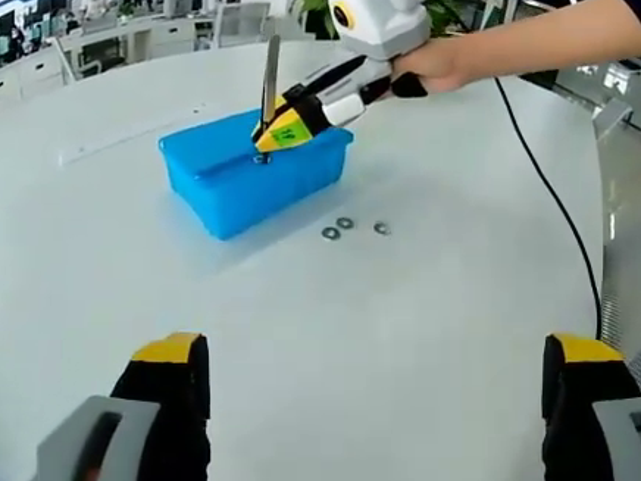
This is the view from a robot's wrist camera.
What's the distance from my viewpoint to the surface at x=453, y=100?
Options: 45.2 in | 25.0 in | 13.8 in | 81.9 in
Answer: 25.0 in
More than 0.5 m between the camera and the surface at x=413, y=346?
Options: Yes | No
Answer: No
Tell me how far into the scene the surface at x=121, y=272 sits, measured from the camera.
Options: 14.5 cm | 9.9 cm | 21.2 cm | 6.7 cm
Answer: 21.2 cm
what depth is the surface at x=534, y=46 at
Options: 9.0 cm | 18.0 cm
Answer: 18.0 cm
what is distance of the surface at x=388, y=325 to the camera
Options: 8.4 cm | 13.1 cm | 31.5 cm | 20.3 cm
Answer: 20.3 cm
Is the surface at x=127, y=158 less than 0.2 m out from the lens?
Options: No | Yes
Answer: No
